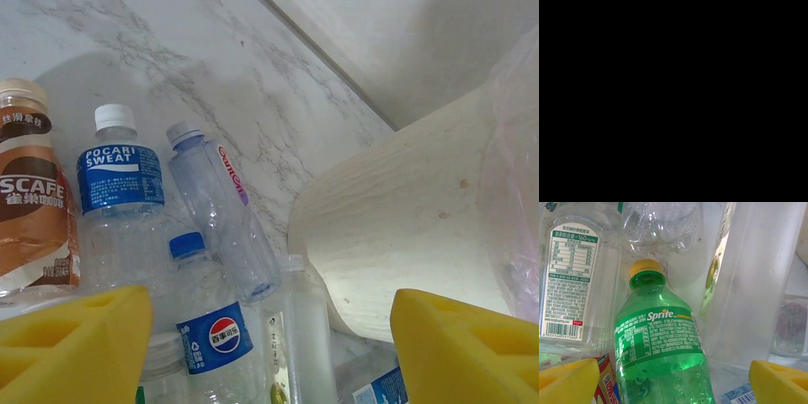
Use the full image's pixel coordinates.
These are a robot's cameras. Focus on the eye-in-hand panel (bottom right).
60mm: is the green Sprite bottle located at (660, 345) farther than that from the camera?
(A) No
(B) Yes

(B) Yes

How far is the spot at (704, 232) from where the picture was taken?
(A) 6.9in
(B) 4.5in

(A) 6.9in

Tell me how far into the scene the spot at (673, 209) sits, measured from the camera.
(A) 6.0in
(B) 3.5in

(A) 6.0in

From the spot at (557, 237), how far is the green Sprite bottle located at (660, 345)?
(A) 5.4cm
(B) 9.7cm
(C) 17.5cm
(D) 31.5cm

(B) 9.7cm

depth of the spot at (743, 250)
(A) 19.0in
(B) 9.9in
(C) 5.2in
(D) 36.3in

(C) 5.2in

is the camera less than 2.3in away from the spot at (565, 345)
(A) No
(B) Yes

(A) No

